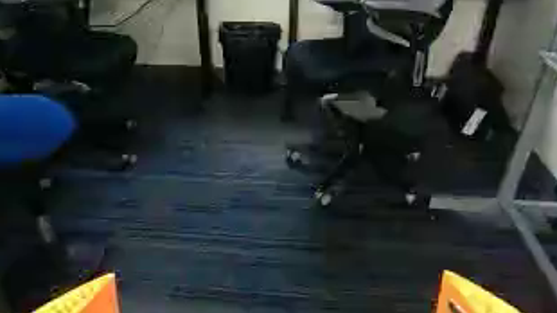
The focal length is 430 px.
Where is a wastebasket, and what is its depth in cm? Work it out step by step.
Location: (248, 44)
Edges: (250, 22), (250, 92)
Size in pixels = 92 - 22 = 70 px
Physical size ≈ 42.3 cm
Depth = focal length * physical size / size in pixels = 430 * 42.3 / 70 = 259.8 cm
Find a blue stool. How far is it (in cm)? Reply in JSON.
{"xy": [2, 141], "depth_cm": 103.9}
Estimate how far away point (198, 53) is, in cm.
294.6
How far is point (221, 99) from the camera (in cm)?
268.4
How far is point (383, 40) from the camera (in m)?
1.811
